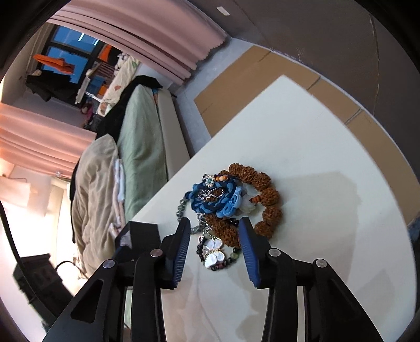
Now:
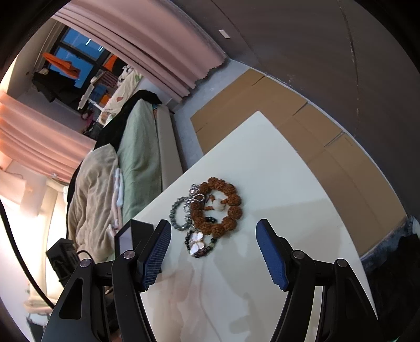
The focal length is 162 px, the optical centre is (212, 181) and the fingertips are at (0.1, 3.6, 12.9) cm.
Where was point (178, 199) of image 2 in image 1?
[188, 192]
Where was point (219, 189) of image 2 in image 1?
[247, 180]
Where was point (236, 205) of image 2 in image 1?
[276, 205]
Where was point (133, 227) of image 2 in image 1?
[132, 229]
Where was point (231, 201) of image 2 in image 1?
[267, 199]
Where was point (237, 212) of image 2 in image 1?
[278, 217]
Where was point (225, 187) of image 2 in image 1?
[256, 179]
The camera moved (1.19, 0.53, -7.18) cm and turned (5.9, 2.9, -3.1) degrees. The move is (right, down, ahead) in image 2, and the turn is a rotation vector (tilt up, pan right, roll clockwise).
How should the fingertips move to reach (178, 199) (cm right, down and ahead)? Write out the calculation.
Match in image 1: (188, 192)
Lens distortion: small
Without the rotation = (188, 192) rotated by (-5.9, -2.9, 3.1) degrees = (178, 208)
Disparity in y = 208 − 199 = 9 px, too small to triangulate
Estimated depth ≈ 30.7 cm
Right of the camera = (x − centre x) × depth / focal length = (178 − 212) × 30.7 / 162 = -6.4 cm
Down from the camera = (y − centre y) × depth / focal length = (199 − 181) × 30.7 / 162 = 3.4 cm
Offset = (right, down, depth) − fingertips = (-6.4, 3.4, 30.7) − (0.1, 3.6, 12.9) = (-6.5, -0.2, 17.8) cm
Between the fingers? no
